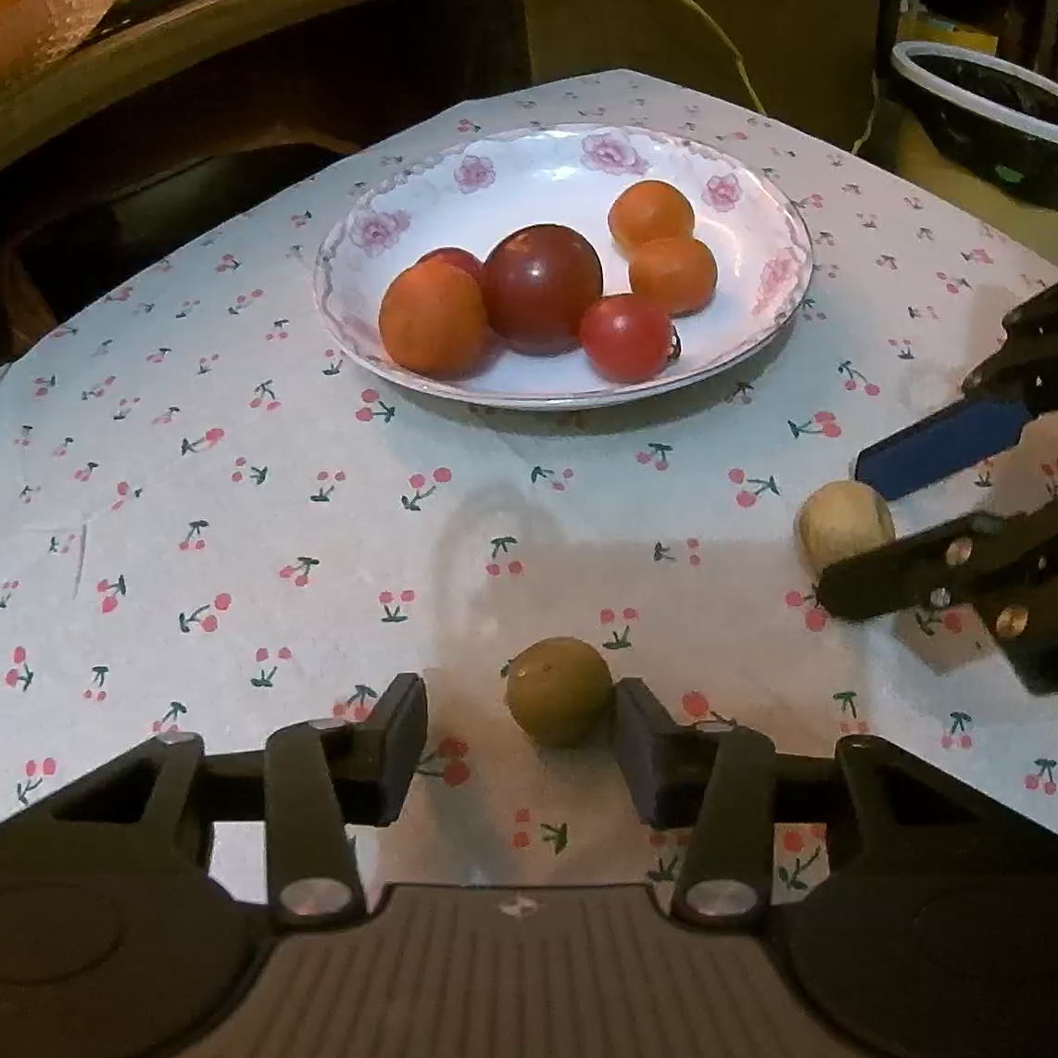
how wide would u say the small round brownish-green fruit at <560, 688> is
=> 0.023m
